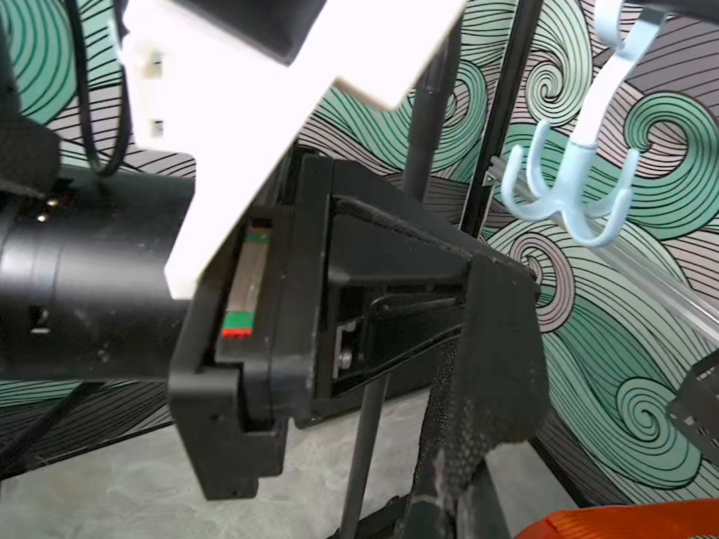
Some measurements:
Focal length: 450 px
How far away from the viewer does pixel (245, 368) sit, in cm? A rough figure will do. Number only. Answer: 11
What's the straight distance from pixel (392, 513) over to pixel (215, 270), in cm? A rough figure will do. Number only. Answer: 65
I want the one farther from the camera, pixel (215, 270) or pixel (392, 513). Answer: pixel (392, 513)
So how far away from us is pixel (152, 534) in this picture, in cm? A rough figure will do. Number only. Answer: 67
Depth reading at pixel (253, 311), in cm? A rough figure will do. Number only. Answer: 11
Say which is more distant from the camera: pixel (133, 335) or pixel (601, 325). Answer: pixel (601, 325)
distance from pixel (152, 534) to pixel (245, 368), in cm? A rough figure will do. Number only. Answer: 67
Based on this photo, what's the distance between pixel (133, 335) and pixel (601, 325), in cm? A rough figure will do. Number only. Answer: 71
